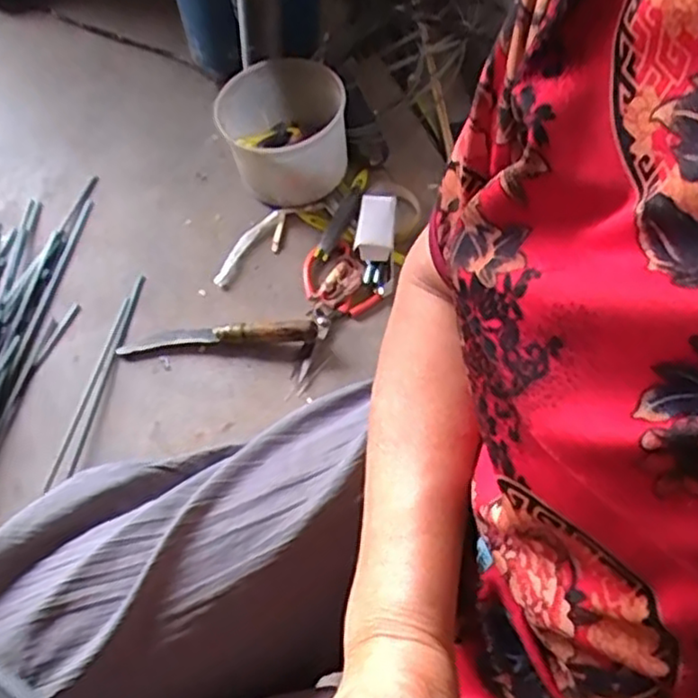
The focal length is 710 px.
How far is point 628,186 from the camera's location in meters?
0.23

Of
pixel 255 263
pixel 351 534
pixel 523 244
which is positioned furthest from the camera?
pixel 255 263

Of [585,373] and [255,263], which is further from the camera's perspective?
[255,263]

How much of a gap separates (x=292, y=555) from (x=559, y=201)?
0.787 ft

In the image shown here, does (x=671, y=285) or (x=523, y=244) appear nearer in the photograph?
(x=671, y=285)

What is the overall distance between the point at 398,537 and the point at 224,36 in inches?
38.11

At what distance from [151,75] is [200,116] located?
0.403ft

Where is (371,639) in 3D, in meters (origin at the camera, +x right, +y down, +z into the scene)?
(0.009, 0.125, 0.307)

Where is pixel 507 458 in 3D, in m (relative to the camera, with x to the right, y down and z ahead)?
(0.058, 0.040, 0.261)

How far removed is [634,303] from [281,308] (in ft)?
2.21

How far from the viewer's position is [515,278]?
0.25 m

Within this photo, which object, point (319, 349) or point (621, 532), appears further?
point (319, 349)

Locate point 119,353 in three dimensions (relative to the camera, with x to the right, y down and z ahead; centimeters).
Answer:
(-27.0, 0.5, 83.7)

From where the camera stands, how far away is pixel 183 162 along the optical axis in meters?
1.00

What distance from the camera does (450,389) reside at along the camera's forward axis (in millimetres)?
364

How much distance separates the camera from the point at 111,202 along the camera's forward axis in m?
0.95

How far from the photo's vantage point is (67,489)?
423 millimetres

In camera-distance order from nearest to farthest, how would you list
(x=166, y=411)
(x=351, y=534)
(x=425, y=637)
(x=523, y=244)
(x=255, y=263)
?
1. (x=523, y=244)
2. (x=425, y=637)
3. (x=351, y=534)
4. (x=166, y=411)
5. (x=255, y=263)

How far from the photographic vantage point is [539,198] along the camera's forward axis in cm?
24.8

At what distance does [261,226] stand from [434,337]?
59.2cm

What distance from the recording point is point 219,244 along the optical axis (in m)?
0.94

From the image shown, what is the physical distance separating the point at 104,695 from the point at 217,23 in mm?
989

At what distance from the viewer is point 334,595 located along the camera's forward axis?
1.363ft
